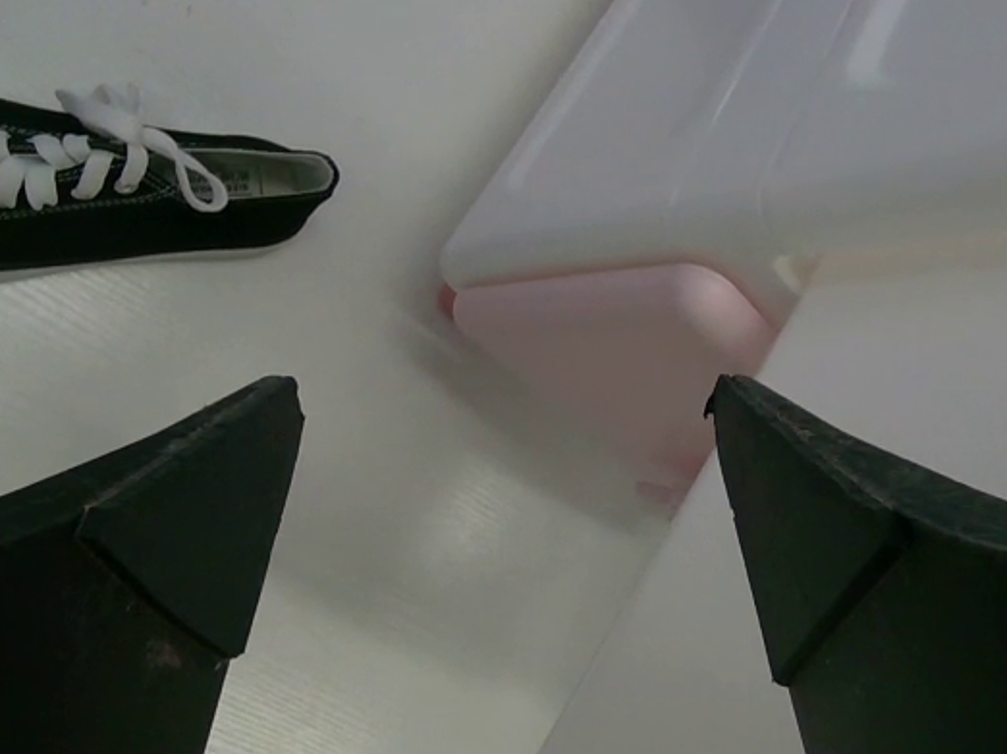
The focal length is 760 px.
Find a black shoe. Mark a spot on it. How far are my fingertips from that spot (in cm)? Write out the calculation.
Where the fingertips would meet: pixel (506, 390), depth ≈ 14.9 cm
Black shoe: pixel (26, 189), depth ≈ 31.0 cm
Ahead = object depth − fingertip depth = 31.0 − 14.9 = 16.1 cm
Right of the fingertips ≈ -20.6 cm
Down from the fingertips ≈ -6.5 cm
Total distance = √(ahead² + right² + down²) = √(16.1² + (-20.6)² + (-6.5)²) = 26.9 cm
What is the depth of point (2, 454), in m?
0.359
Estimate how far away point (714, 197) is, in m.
0.259
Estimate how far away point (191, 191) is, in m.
0.349
